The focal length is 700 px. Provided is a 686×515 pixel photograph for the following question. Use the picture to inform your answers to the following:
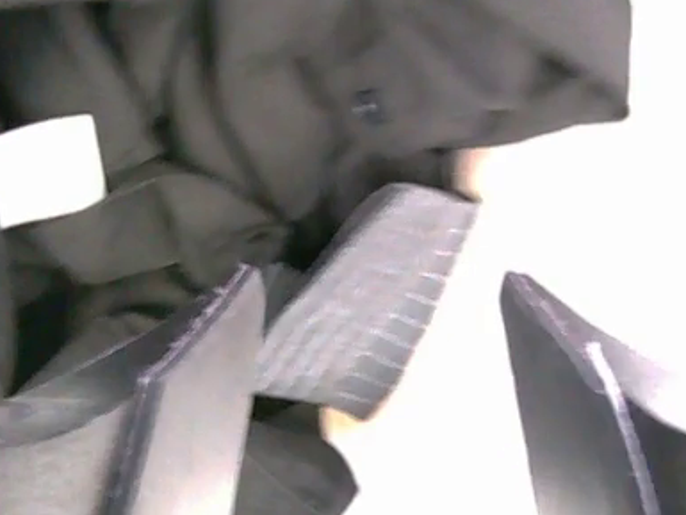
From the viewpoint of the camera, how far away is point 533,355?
12.0 cm

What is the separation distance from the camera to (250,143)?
24.7cm

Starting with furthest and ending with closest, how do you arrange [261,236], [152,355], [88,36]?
1. [261,236]
2. [88,36]
3. [152,355]

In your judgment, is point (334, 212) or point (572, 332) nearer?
point (572, 332)

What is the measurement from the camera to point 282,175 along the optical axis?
0.842 ft

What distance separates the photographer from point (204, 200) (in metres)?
0.257

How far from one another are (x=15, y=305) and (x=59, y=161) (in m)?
0.054

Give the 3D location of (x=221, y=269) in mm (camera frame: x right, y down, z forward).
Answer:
(-46, 4, 273)

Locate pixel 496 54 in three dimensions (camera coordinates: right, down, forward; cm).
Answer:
(5.6, -7.4, 24.4)

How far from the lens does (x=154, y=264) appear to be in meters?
0.267

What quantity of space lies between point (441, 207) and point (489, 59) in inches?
2.46

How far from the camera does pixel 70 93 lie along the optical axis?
227mm

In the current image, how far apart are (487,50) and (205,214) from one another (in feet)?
0.391

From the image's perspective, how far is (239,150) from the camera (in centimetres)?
25.0

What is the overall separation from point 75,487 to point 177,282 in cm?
21.5

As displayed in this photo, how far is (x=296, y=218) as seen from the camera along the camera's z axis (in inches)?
10.59

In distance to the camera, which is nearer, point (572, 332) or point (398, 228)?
point (572, 332)

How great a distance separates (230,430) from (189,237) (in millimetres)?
148

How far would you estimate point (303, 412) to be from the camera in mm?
310

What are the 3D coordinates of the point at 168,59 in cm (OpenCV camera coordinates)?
(-5.7, -6.5, 22.6)

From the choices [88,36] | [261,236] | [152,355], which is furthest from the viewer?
[261,236]

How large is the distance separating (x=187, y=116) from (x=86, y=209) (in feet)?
0.157

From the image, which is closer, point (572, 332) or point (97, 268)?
point (572, 332)
